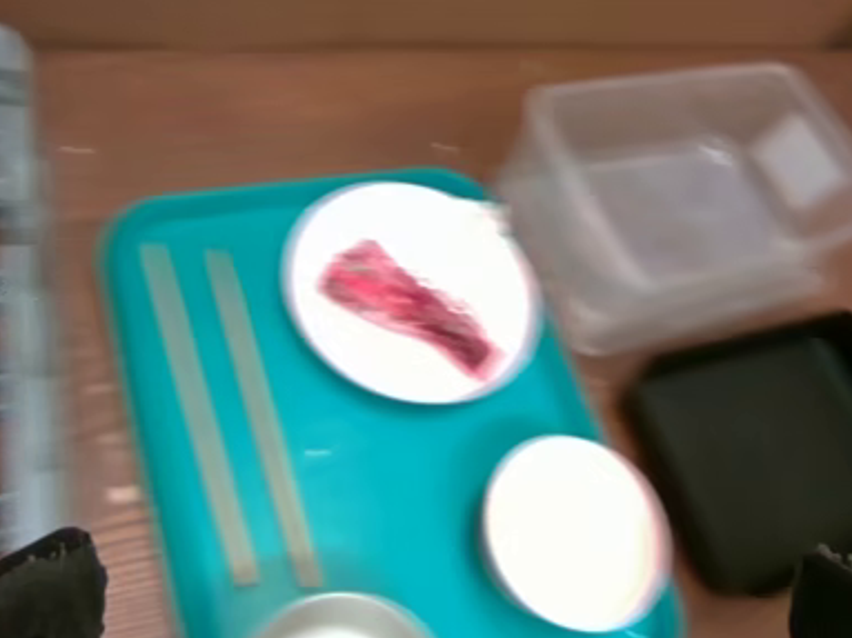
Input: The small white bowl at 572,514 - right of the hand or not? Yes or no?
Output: yes
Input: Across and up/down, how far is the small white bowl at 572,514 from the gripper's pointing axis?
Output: 0.082 meters right; 0.262 meters down
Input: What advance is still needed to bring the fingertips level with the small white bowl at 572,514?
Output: about 0.304 meters
